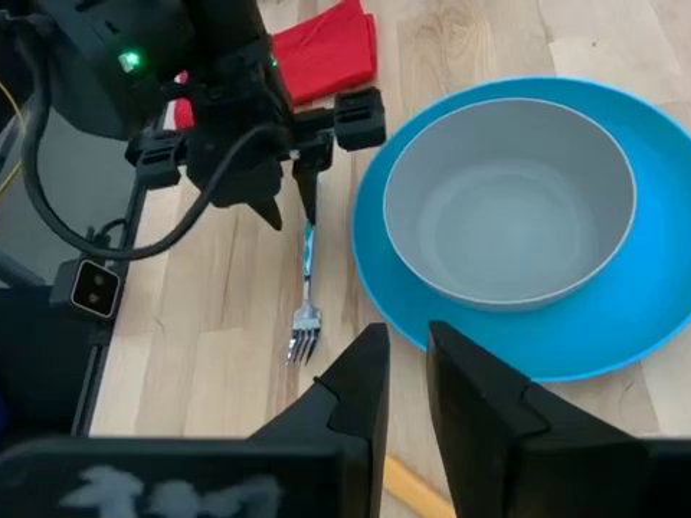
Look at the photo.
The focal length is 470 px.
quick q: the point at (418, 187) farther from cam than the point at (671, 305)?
yes
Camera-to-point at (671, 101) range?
approx. 365 mm
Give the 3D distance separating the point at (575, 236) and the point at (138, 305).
approx. 370 mm
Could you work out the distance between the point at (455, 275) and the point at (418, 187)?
approx. 73 mm
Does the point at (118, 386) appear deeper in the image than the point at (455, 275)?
yes
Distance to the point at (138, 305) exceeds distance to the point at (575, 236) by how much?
approx. 103 mm
